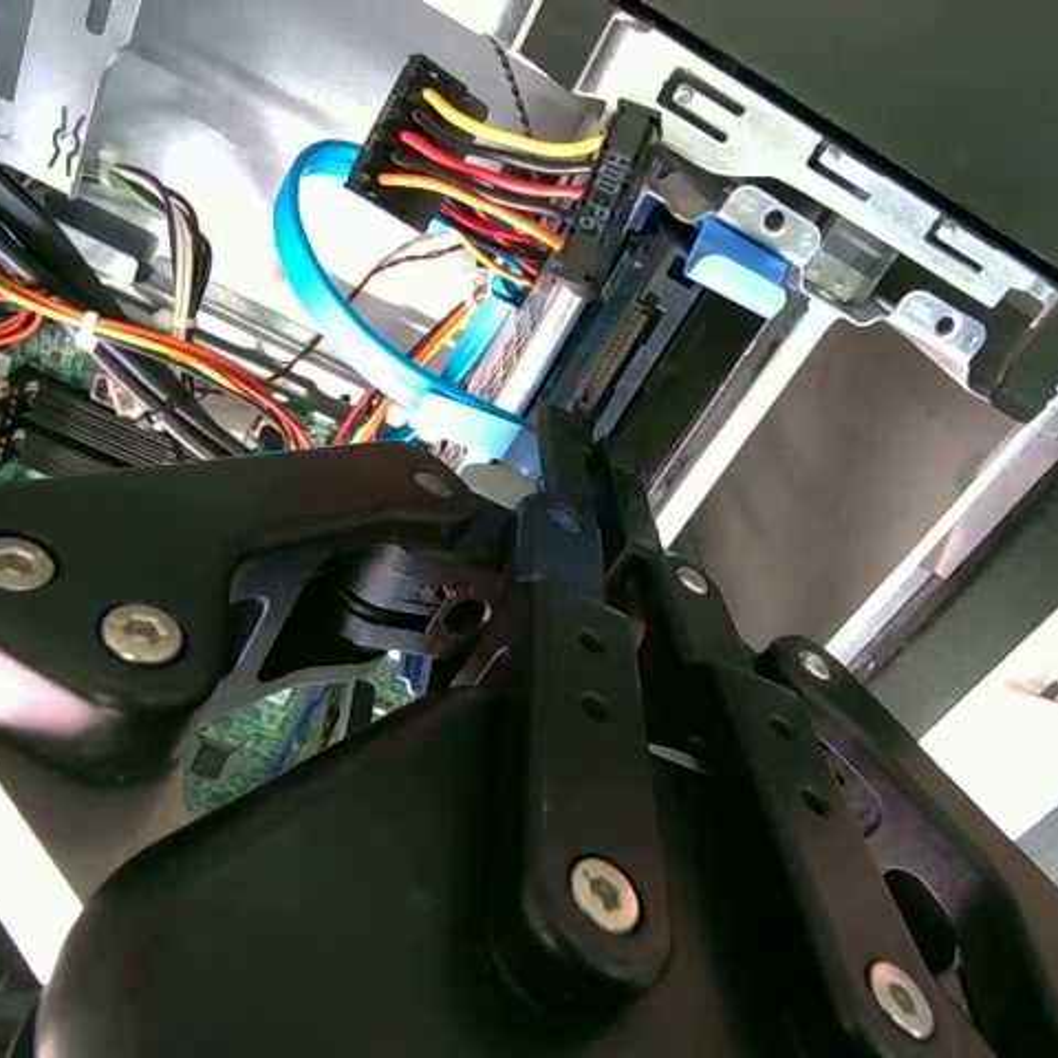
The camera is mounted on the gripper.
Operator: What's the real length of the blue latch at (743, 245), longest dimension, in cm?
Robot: 1.7 cm
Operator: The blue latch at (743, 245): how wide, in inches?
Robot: 0.4 in
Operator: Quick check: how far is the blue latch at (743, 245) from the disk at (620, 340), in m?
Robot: 0.027 m
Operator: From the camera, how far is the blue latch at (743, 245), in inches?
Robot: 5.6 in
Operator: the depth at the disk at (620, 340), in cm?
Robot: 15.7 cm
